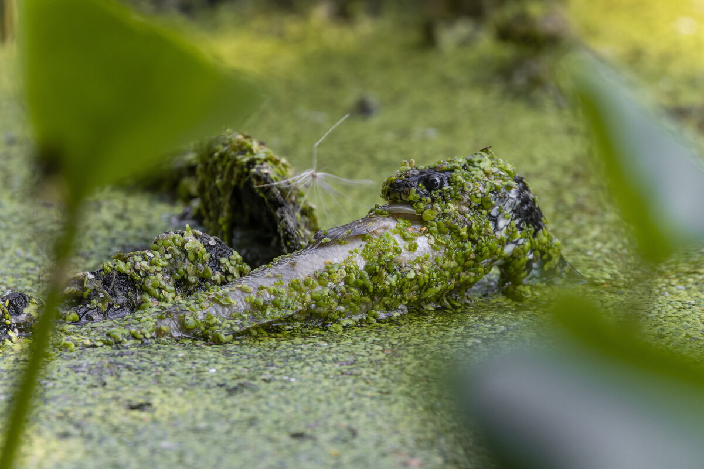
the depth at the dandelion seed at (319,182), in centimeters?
Somewhere near 21.3 centimeters.
